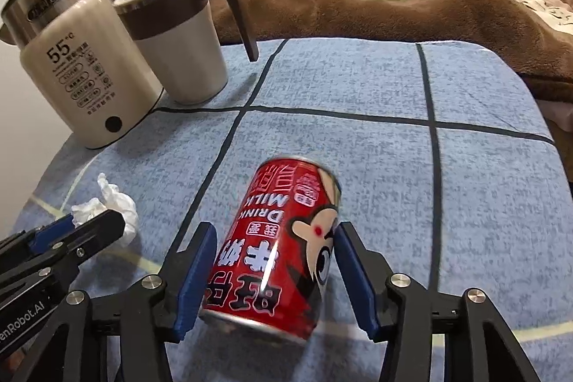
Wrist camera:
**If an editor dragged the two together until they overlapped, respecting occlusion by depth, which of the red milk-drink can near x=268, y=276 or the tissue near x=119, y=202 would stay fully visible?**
The red milk-drink can.

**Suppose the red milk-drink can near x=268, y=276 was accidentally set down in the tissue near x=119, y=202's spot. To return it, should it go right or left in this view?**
Right.

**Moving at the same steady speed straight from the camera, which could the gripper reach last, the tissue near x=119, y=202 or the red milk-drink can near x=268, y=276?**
The tissue.

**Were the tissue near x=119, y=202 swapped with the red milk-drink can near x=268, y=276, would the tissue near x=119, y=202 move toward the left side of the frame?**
No.

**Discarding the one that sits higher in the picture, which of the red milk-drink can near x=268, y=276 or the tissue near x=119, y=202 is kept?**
The red milk-drink can.

